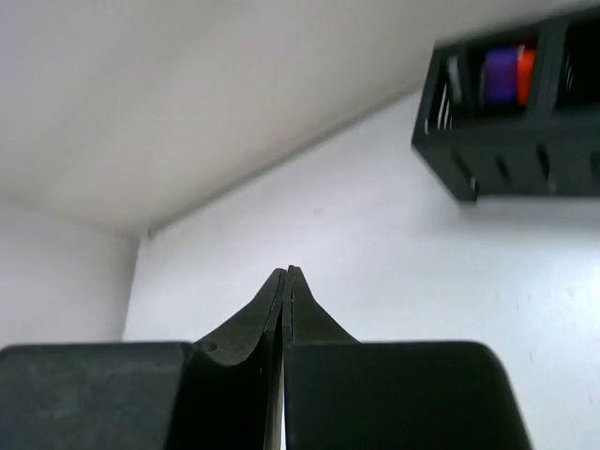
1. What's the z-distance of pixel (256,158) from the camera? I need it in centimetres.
65.5
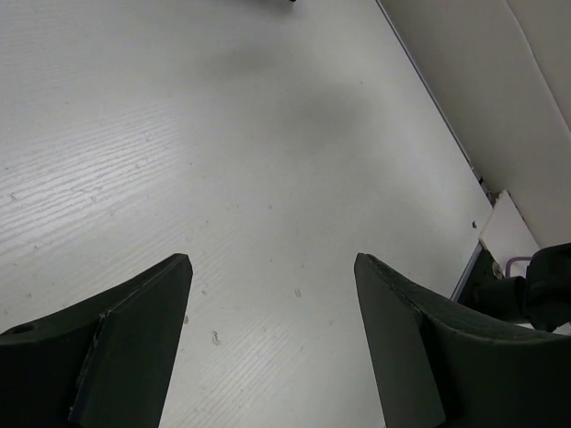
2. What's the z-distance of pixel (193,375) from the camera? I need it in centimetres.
25.2
